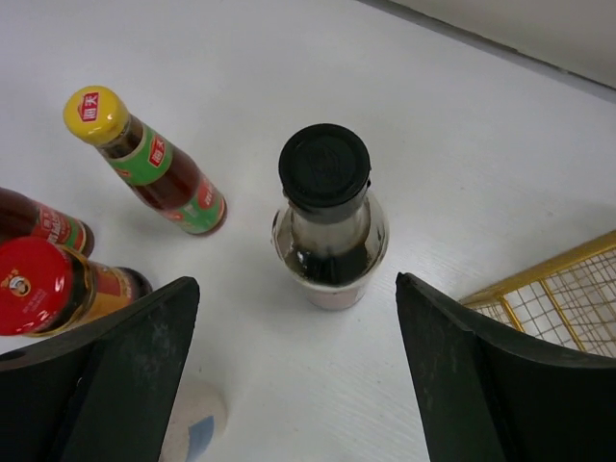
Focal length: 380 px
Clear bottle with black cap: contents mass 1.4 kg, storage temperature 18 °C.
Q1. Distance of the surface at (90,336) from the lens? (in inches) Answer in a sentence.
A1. The depth is 3.5 inches.

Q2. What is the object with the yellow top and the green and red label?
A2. It is a bottle of dark reddish-brown sauce.

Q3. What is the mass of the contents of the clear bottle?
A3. 1.4 kg

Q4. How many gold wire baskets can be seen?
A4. There is one gold wire basket.

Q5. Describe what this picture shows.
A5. A gripper with two dark fingers is over a white surface holding a clear bottle, sauce bottles, a red-lidded jar and a gold wire basket.

